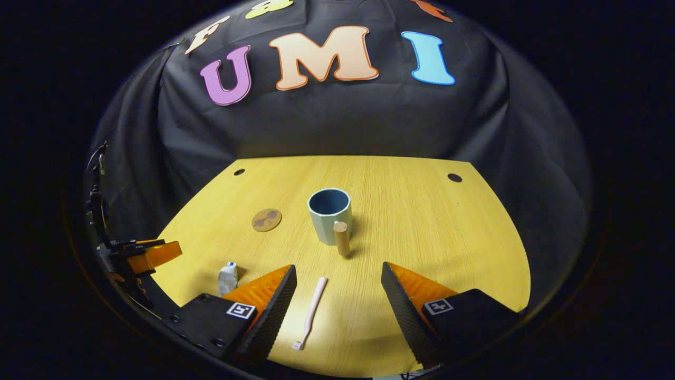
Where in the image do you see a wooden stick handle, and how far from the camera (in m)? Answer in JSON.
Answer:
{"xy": [343, 240], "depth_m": 0.258}

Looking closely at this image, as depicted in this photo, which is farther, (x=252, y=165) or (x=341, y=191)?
(x=252, y=165)

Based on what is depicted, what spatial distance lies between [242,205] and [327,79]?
1.823 ft

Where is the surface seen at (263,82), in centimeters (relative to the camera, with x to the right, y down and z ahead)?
(-28.7, -48.8, 46.5)

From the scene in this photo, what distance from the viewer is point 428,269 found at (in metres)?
0.252

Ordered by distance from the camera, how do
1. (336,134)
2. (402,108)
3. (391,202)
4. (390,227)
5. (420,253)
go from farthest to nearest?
(336,134) > (402,108) > (391,202) > (390,227) > (420,253)

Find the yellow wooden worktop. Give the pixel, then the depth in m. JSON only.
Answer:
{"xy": [422, 232], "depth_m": 0.328}

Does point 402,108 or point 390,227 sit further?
point 402,108

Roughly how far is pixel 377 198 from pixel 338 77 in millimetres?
480

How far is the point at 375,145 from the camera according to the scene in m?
0.617

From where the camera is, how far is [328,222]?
0.283 metres

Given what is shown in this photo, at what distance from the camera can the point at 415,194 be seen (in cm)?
43.4

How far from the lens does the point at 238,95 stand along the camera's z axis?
0.491 m

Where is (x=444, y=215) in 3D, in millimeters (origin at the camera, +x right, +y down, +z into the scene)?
(261, 59, 354)

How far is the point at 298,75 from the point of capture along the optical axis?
1.476 feet

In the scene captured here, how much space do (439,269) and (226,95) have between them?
95.7 centimetres

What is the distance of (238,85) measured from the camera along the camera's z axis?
455mm

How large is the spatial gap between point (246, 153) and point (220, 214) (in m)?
0.414

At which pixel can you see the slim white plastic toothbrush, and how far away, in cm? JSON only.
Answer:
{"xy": [311, 312], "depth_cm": 21.0}

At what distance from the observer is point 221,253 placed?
1.055 feet
